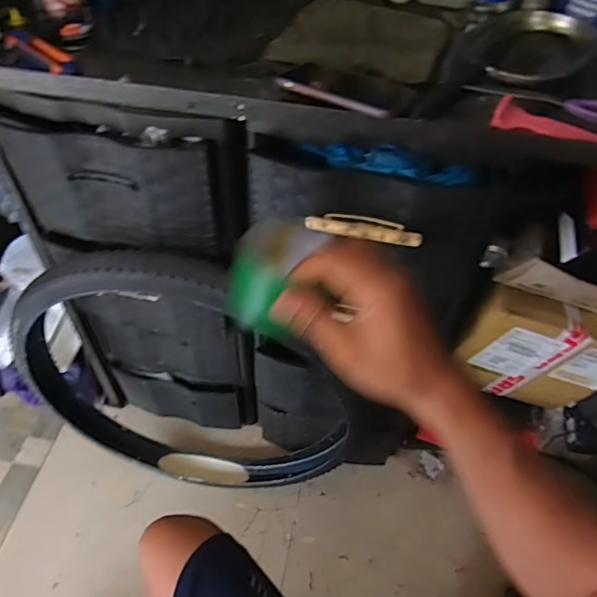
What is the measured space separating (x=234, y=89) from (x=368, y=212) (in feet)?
0.702

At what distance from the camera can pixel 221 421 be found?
3.956 feet

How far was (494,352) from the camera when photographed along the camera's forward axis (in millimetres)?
908

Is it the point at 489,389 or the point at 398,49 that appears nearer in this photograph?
the point at 398,49

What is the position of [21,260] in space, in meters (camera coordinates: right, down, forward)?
(-0.612, -0.083, 1.114)

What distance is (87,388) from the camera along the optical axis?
46.99 inches

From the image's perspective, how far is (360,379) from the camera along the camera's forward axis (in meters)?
0.351

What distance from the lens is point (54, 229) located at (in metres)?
0.792

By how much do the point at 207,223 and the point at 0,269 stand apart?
646 mm

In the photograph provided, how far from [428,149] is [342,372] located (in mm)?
341

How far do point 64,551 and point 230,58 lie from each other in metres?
1.017

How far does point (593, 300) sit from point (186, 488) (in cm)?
90.0

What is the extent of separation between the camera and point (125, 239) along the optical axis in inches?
30.59

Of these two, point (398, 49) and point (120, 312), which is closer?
point (398, 49)

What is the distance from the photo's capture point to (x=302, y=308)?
353 millimetres

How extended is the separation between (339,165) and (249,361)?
0.561 meters

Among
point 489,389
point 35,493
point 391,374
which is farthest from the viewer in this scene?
point 35,493

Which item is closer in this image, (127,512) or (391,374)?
(391,374)

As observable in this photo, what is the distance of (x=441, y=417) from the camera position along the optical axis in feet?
1.170

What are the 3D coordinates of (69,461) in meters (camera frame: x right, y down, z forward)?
(-0.534, 0.381, 1.166)

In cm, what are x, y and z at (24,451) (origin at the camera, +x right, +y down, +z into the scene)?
(-65.7, 36.7, 119.7)

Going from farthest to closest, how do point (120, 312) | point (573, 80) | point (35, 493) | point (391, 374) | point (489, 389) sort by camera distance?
point (35, 493) > point (489, 389) > point (120, 312) > point (573, 80) > point (391, 374)

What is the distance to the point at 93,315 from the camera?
987mm
